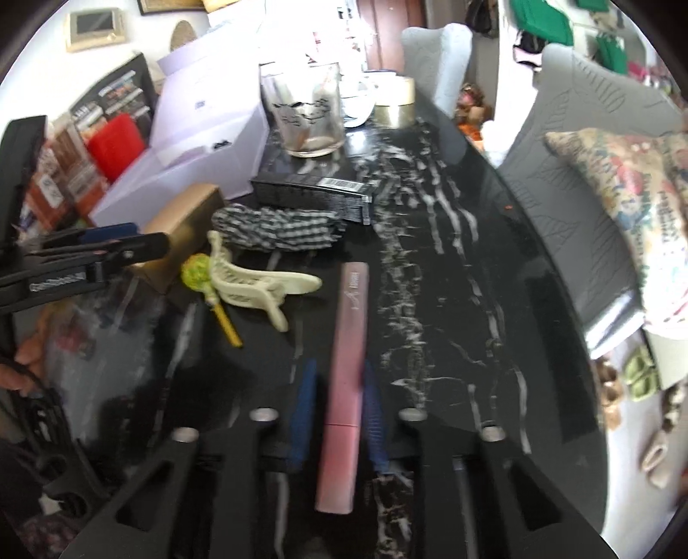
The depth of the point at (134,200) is 220mm.
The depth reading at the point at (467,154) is 250mm.
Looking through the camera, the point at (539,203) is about 306mm away.
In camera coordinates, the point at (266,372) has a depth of 137mm.
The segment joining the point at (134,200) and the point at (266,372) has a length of 256mm.
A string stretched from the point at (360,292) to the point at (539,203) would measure 367mm.
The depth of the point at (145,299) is 186mm.
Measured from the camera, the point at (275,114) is 239mm away.
